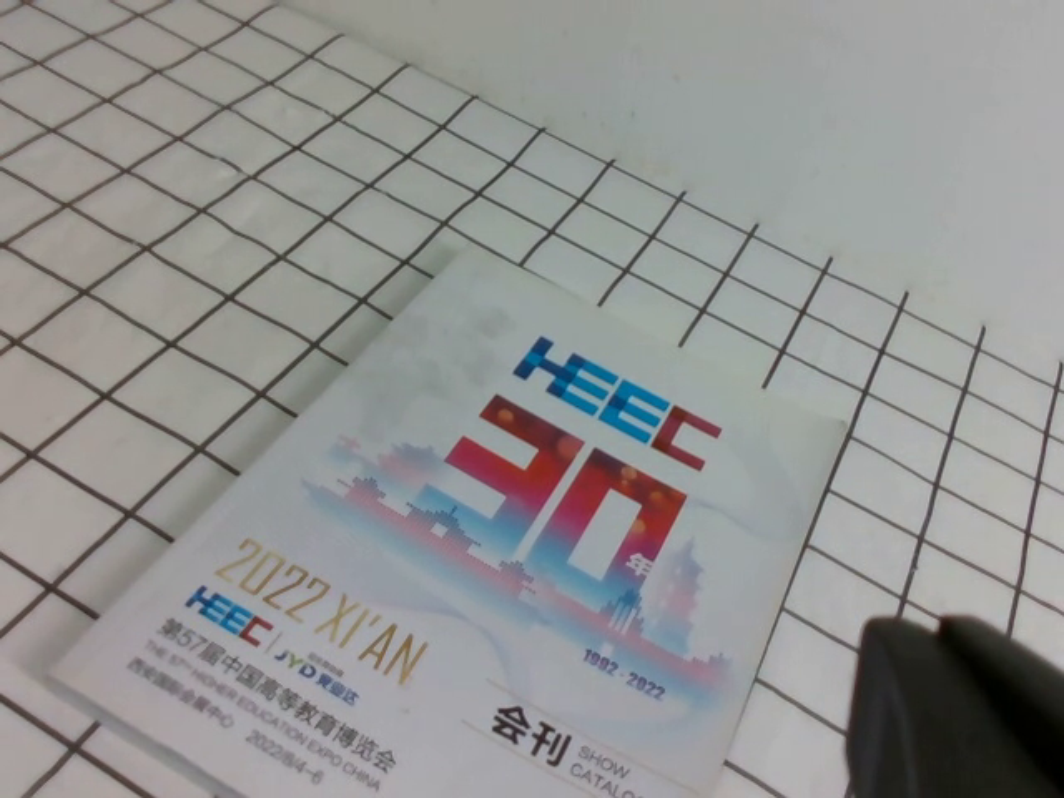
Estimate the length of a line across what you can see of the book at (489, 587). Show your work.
Actual size ≈ 22.1 cm
Edge pixels: (246, 473), (741, 707)
Size in the image = √((741 - 246)² + (707 - 473)²) = 548 px
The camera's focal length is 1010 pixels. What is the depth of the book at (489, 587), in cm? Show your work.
Depth = focal length · actual size / size in the image = 1010 · 22.1 / 548 = 40.7 cm
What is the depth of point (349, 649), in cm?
37.7
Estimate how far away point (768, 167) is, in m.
0.61
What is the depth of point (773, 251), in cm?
62.5
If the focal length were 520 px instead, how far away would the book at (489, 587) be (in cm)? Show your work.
Depth = focal length · actual size / size in the image = 520 · 22.1 / 548 = 21.0 cm
